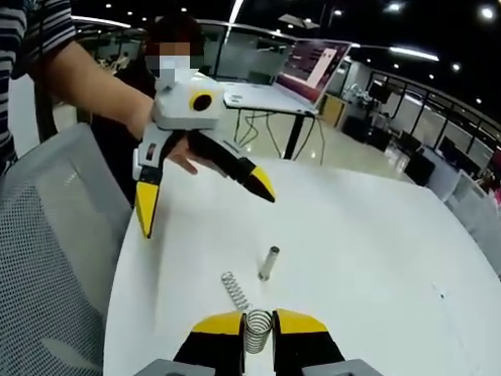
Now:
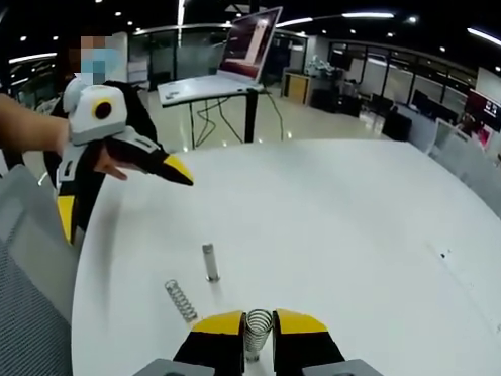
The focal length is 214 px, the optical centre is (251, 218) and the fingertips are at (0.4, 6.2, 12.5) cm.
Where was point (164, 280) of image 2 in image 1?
[221, 271]
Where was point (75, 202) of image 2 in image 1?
[156, 193]
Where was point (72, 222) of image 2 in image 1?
[152, 214]
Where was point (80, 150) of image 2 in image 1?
[164, 135]
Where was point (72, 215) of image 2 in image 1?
[153, 207]
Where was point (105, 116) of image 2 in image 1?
[202, 109]
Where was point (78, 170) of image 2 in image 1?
[161, 156]
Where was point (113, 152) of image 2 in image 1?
[193, 145]
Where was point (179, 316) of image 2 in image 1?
[231, 304]
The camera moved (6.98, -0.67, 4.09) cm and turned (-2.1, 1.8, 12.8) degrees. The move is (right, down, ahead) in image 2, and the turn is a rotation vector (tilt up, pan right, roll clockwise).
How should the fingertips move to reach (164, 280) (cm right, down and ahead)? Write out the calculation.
Match in image 1: (221, 271)
Lens distortion: too large to triangulate
Estimated depth ≈ 23.8 cm
Right of the camera ≈ -10.7 cm
Down from the camera ≈ 7.5 cm
From the fingertips = (right, down, depth) − fingertips = (-10.7, 7.5, 23.8) − (0.4, 6.2, 12.5) = (-11.1, 1.3, 11.3) cm
Between the fingers? no
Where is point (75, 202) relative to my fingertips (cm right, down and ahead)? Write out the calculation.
Match in image 1: (156, 193)
Lens distortion: too large to triangulate
Estimated depth ≈ 15.6 cm
Right of the camera ≈ -17.2 cm
Down from the camera ≈ -1.6 cm
From the fingertips = (right, down, depth) − fingertips = (-17.2, -1.6, 15.6) − (0.4, 6.2, 12.5) = (-17.6, -7.8, 3.1) cm
Between the fingers? no
